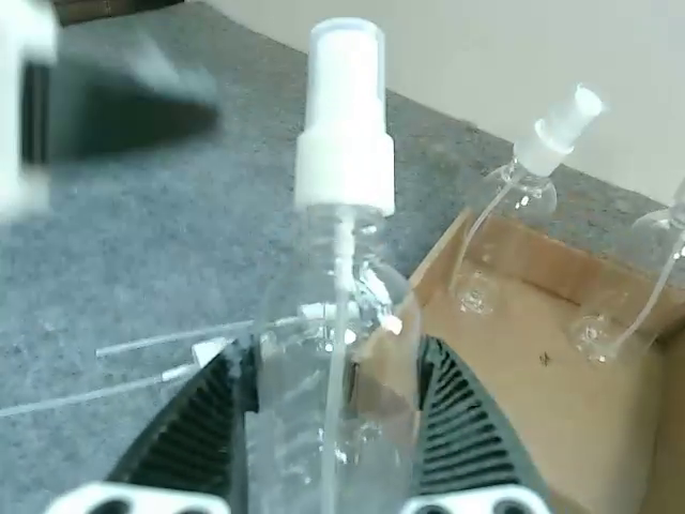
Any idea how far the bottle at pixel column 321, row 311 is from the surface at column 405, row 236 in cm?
25.0 centimeters
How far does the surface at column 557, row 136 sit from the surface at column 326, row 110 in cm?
15.2 centimeters
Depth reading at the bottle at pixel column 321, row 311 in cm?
10.6 centimeters
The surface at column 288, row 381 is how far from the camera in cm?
10.6 centimeters
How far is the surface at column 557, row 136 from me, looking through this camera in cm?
21.9 centimeters
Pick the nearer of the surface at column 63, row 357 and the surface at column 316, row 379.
the surface at column 316, row 379
